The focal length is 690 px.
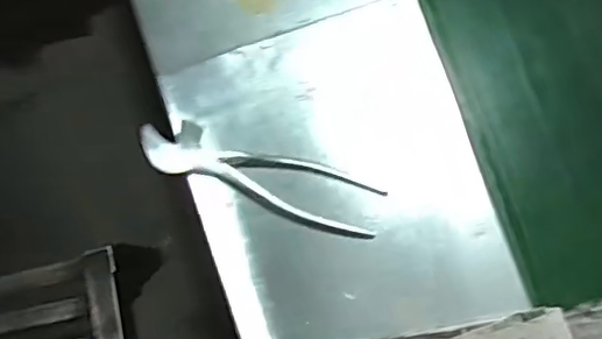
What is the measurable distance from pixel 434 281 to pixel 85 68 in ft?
3.68

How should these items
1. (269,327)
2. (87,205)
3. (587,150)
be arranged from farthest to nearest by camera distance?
1. (87,205)
2. (587,150)
3. (269,327)

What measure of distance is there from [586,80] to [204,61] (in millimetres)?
329

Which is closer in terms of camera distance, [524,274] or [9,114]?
[524,274]

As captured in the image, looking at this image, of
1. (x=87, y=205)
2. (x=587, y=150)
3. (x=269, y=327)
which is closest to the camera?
(x=269, y=327)

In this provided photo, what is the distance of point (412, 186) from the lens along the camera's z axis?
0.56 metres

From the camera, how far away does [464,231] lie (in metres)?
0.54

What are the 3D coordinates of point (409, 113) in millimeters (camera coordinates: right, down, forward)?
(89, -46, 564)

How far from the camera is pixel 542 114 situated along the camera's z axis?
0.59 m

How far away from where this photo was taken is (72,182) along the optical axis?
1.50 m

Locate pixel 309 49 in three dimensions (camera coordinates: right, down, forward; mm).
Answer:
(7, -100, 576)

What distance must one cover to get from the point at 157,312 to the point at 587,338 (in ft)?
3.00

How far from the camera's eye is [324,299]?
53.8cm

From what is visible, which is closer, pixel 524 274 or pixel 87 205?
pixel 524 274

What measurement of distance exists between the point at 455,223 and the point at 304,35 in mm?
199

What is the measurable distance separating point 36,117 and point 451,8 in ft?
4.21

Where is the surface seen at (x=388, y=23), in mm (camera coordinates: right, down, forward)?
(72, -121, 571)

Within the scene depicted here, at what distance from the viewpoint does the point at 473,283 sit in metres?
0.54

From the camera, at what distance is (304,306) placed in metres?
0.54

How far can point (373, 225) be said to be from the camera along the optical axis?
548mm

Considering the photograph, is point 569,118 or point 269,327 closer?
point 269,327

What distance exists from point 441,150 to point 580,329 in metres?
0.17

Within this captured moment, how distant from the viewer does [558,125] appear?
0.58 m
